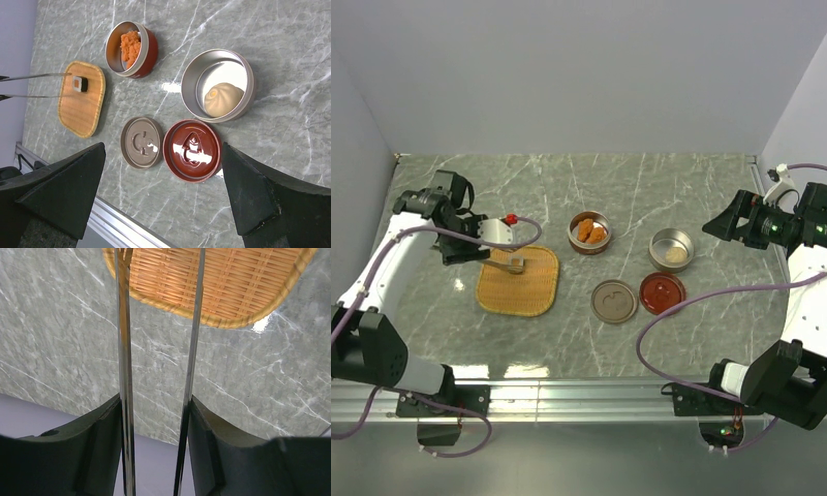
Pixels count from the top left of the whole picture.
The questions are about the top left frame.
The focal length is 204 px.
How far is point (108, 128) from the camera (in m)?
0.528
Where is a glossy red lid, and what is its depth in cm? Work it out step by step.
Location: (192, 150)
Edges: (191, 182), (193, 119)
Span in pixels = √((193 - 191)² + (182 - 119)²) = 63 px
Actual span ≈ 11.5 cm
Distance from the camera = focal length · actual span / span in pixels = 204 · 11.5 / 63 = 37.2 cm
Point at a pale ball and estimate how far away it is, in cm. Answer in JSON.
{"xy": [223, 98], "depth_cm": 30.4}
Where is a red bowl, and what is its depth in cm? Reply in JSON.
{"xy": [147, 49], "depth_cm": 40.4}
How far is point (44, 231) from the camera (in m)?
0.079
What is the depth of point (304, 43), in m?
0.293
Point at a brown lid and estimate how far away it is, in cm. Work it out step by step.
Location: (141, 142)
Edges: (139, 168), (144, 116)
Span in pixels = √((144 - 139)² + (168 - 116)²) = 52 px
Actual span ≈ 11.6 cm
Distance from the camera = focal length · actual span / span in pixels = 204 · 11.6 / 52 = 45.5 cm
